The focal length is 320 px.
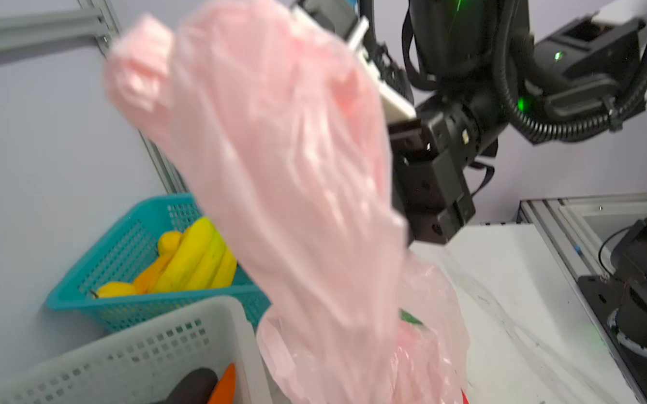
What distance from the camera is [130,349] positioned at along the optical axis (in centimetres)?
38.9

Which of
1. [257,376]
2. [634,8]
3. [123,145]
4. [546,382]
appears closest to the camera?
[634,8]

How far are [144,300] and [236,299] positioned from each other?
113 millimetres

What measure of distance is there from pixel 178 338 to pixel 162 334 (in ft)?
0.057

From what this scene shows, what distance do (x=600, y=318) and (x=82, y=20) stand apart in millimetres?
846

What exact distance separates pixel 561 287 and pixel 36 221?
0.751 meters

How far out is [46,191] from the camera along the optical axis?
0.502 m

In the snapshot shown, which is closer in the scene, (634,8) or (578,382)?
(634,8)

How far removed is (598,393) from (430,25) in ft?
1.350

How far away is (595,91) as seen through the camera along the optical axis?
0.633 feet

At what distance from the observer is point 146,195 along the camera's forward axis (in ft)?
2.246

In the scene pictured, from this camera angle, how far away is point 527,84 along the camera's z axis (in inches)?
8.06

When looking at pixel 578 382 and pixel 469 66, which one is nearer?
pixel 469 66

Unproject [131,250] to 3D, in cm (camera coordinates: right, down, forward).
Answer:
(-32.7, 8.0, 60.2)

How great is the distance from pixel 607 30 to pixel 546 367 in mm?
345

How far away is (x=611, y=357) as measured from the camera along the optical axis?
0.357 metres

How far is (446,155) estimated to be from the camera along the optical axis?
17.3 centimetres

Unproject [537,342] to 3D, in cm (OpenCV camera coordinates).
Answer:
(28.0, 17.2, 38.9)

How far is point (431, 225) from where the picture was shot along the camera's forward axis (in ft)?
0.602

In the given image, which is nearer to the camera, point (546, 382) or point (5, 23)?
point (546, 382)

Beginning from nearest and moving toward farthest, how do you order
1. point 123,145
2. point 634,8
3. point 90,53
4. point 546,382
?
1. point 634,8
2. point 546,382
3. point 90,53
4. point 123,145

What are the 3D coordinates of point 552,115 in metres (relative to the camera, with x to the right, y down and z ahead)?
(0.149, -0.052, 0.198)

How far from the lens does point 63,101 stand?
0.533 metres
